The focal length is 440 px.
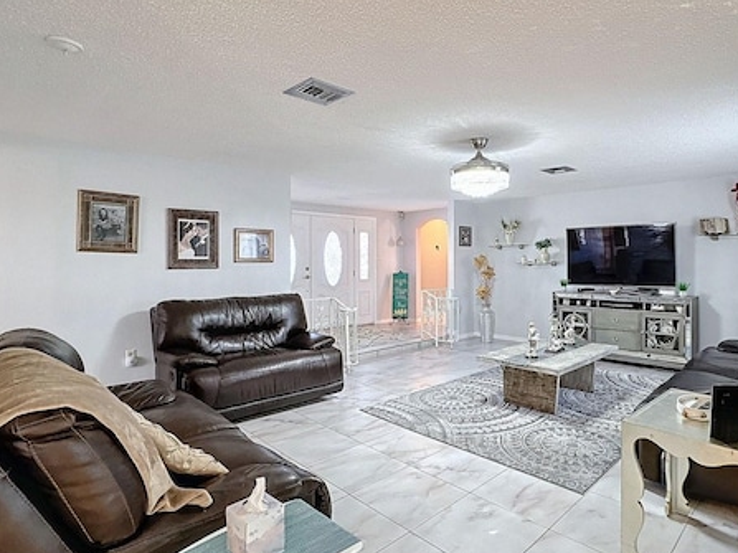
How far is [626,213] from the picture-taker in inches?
220

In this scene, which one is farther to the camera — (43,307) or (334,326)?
(334,326)

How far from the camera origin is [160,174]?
456cm

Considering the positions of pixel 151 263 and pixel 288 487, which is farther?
pixel 151 263

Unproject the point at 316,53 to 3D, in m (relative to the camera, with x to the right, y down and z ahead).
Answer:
(-0.24, -1.09, 2.16)

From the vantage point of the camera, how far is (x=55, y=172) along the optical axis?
13.4 ft

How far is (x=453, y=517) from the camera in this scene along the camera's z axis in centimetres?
228

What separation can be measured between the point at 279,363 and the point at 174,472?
2294 millimetres

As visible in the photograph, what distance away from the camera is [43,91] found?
280 cm

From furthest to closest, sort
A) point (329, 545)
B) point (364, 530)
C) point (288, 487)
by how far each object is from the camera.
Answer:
point (364, 530), point (288, 487), point (329, 545)

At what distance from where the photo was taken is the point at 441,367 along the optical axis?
5.42 m

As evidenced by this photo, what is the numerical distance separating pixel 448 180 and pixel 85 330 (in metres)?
4.03

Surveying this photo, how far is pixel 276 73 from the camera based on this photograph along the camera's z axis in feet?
7.93

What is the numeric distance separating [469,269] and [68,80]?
6022 millimetres

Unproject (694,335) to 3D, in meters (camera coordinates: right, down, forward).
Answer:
(3.92, 0.71, 4.96)

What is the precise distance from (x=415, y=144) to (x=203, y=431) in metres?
2.65

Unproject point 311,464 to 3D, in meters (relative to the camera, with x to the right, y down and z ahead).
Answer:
(-0.35, 1.21, 2.97)

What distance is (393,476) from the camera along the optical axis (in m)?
2.75

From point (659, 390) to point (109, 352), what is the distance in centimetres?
457

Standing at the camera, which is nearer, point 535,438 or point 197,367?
point 535,438

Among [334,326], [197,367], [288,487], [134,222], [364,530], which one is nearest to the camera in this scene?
[288,487]

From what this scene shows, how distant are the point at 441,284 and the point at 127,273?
6188 mm

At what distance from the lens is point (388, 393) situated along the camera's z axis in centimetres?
441
